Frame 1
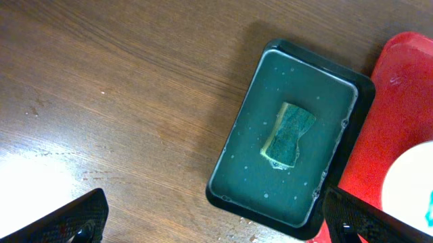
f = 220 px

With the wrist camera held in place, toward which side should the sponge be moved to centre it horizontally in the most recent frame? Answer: Left
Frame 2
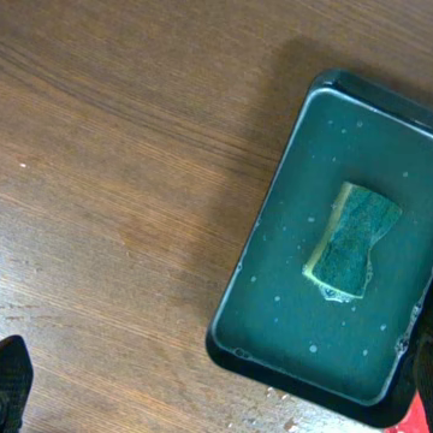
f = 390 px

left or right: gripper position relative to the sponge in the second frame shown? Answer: Left
